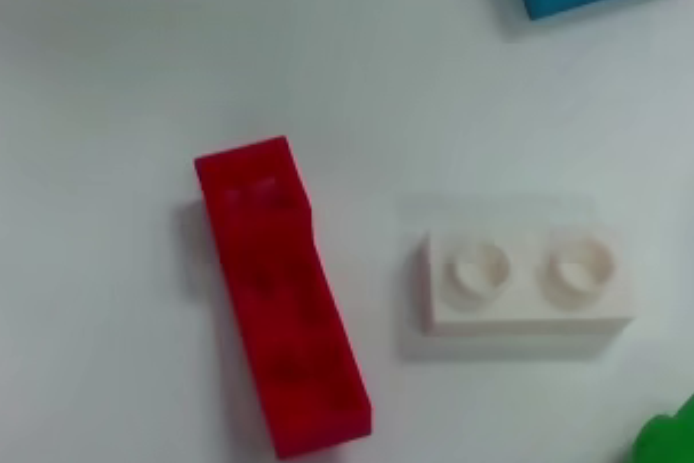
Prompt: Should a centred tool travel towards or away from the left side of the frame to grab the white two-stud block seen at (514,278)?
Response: away from

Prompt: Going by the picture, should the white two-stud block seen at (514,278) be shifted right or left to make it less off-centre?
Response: left

